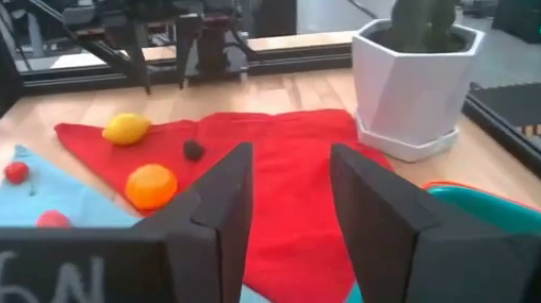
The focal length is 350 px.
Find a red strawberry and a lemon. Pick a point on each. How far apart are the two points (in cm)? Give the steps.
Red strawberry: pixel (59, 218), depth ≈ 33.8 cm
Lemon: pixel (125, 131), depth ≈ 45.5 cm
Offset in the image plane ≈ 8.1 cm
Depth offset = 45.5 - 33.8 = 11.7 cm
Total distance = sqrt(offset in the image plane^2 + depth offset^2) = sqrt(8.1^2 + 11.7^2) = 14.2 cm
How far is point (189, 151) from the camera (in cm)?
43.6
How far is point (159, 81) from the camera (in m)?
0.626
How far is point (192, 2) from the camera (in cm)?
39.5
